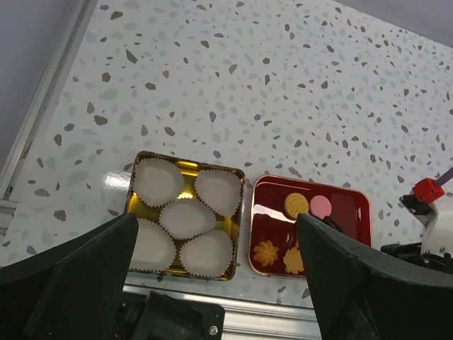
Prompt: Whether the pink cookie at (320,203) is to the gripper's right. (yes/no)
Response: Yes.

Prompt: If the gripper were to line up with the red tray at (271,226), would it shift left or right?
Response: Right.

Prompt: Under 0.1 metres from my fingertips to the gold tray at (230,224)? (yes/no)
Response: No.

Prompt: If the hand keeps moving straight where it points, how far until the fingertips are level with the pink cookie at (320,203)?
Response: About 0.217 metres.

